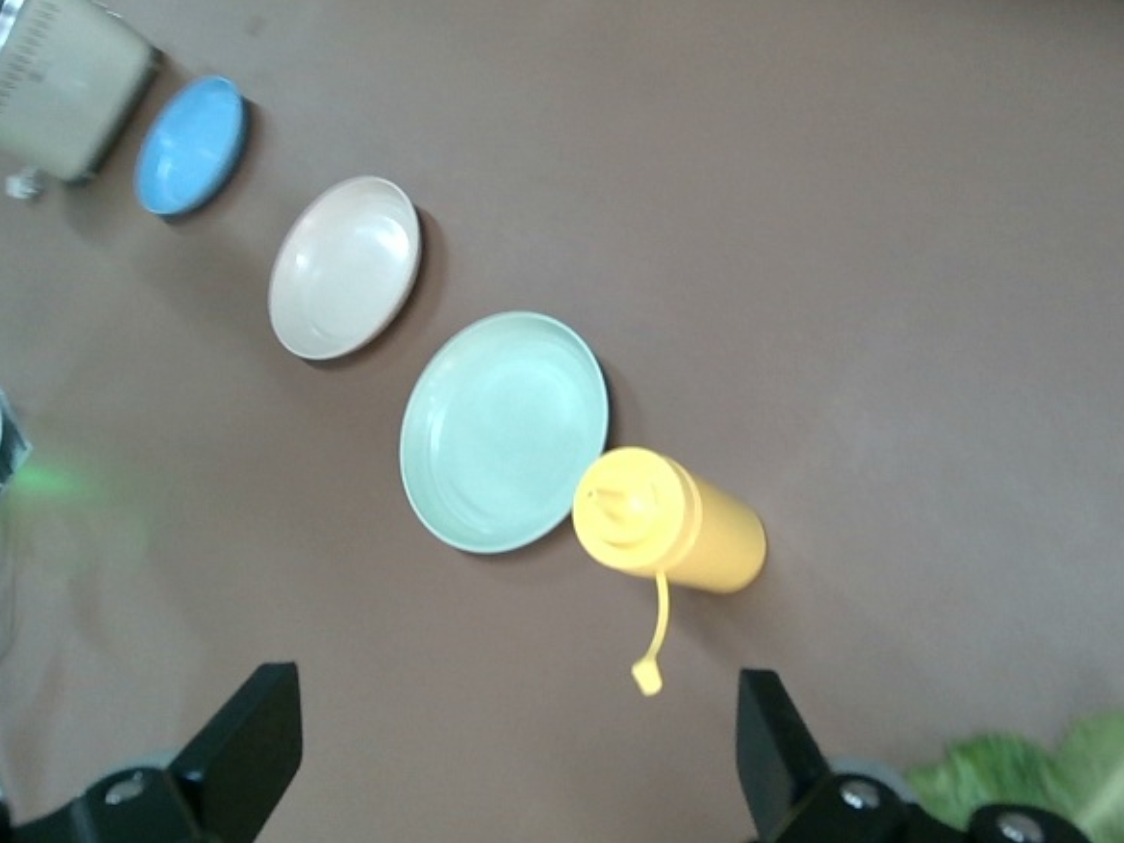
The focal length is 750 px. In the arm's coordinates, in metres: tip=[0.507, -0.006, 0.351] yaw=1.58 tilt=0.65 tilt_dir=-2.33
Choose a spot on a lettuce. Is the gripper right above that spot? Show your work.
Lettuce: at (1117, 772)
Going straight down, the gripper lands at: (826, 664)
Gap right in the image ≈ 0.139 m
Gap up in the image ≈ -0.053 m
Image right, in the arm's axes = (cos(yaw), sin(yaw)) = (cos(1.58), sin(1.58)) = (-0.009, 1.000)
Image up, in the arm's axes = (-sin(yaw), cos(yaw)) = (-1.000, -0.009)
Move = gap right × image right + gap up × image up = 0.139 × (-0.009, 1.000) + (-0.053) × (-1.000, -0.009) = (0.052, 0.139) m
New position = tip + move = (0.507, -0.006) + (0.052, 0.139) = (0.559, 0.133) m
Length of the move = √(0.052² + 0.139²) = 0.148 m
Lined up (within 0.02 m)? 0.148 ≥ 0.02, so no
